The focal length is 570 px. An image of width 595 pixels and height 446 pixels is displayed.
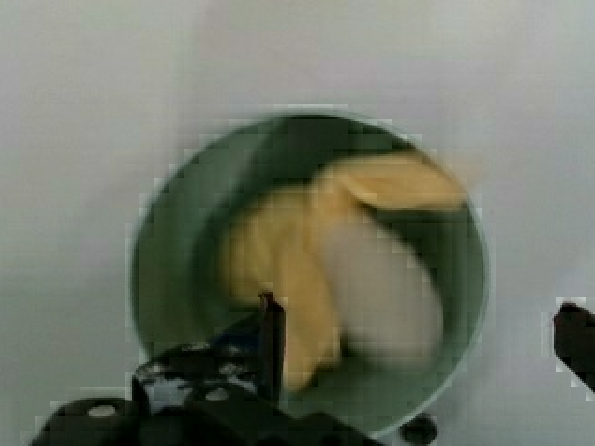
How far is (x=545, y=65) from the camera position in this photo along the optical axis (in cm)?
26.6

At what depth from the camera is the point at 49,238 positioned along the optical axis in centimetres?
27.6

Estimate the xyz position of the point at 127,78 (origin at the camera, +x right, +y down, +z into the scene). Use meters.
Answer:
(-0.084, -0.072, 0.286)

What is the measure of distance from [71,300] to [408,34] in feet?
0.666

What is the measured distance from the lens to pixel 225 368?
0.380 feet

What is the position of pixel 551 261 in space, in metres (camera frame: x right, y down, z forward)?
(0.111, 0.017, 0.251)

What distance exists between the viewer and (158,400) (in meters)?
0.105

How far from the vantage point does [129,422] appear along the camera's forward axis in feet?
0.307

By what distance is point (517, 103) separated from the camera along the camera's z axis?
0.265 metres

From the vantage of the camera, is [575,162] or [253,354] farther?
[575,162]

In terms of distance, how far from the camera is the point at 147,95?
0.283 metres

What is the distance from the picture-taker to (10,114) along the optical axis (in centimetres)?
28.8

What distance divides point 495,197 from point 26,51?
0.242m

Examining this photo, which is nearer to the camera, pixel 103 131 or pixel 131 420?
pixel 131 420

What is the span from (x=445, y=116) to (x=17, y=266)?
214mm

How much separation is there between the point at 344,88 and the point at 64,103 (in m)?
0.139

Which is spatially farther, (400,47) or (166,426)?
(400,47)

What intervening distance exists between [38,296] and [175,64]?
12.9 centimetres

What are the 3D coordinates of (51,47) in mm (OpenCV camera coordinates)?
(-125, -89, 292)

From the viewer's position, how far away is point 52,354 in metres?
0.265

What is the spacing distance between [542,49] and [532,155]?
52 millimetres
